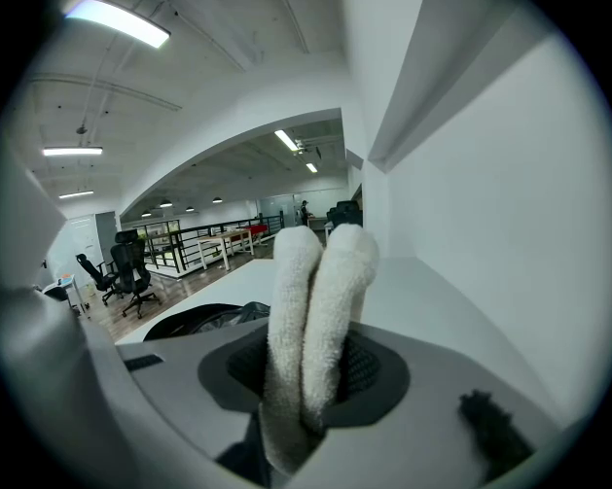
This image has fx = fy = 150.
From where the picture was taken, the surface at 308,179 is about 536 centimetres away.
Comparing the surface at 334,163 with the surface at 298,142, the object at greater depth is the surface at 334,163.
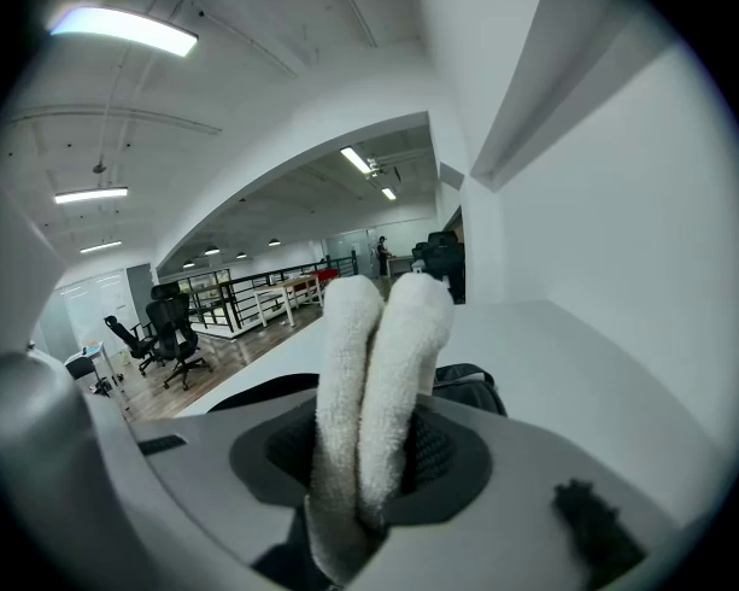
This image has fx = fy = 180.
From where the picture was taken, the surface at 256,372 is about 43 centimetres away.
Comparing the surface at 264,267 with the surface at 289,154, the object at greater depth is the surface at 264,267.
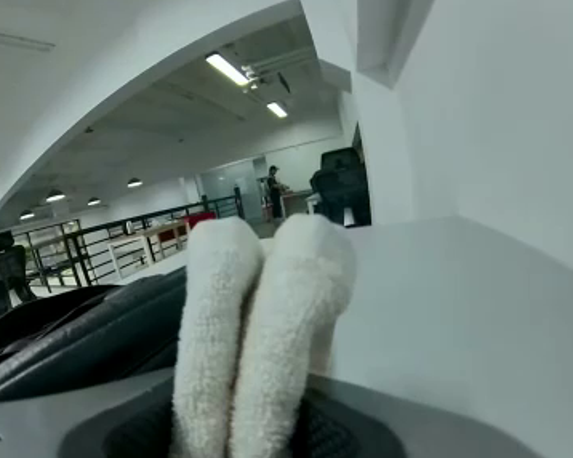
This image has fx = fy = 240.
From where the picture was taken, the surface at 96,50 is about 168 centimetres away.
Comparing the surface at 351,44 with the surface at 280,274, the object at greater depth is the surface at 351,44.
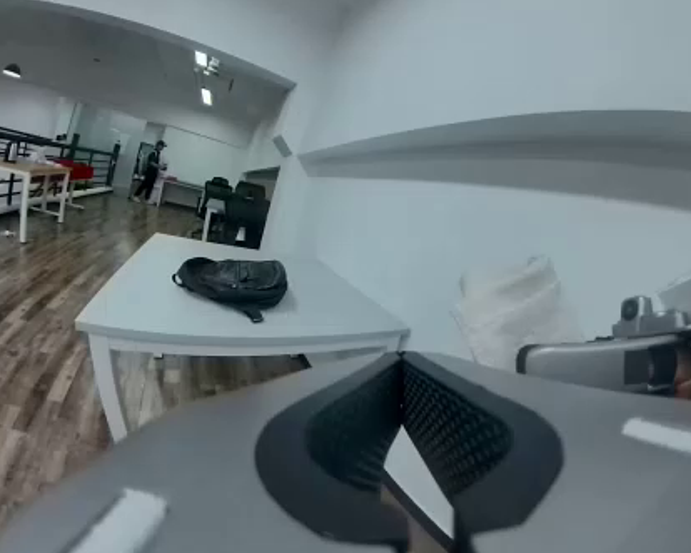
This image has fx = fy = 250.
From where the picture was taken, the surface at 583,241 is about 46 centimetres away.
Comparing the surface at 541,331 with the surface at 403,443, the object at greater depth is the surface at 403,443.
